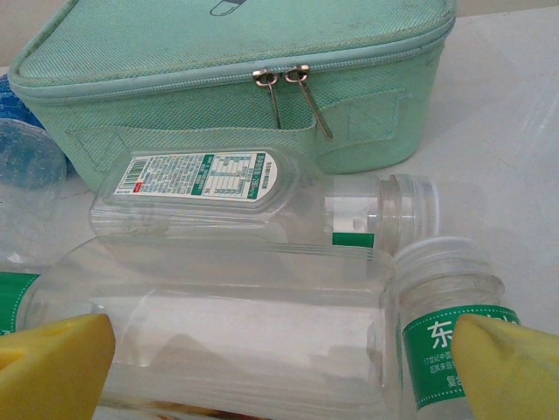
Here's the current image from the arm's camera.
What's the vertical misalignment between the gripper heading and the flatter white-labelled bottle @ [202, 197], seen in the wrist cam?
Up 0.3 inches
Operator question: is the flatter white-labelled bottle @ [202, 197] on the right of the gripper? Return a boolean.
False
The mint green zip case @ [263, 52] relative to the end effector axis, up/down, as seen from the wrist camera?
Up 2.6 inches
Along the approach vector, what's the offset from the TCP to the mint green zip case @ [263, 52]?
~4.7 inches
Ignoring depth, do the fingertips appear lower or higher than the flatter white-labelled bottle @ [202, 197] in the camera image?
Lower
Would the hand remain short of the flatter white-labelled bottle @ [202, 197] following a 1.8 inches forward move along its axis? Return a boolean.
True
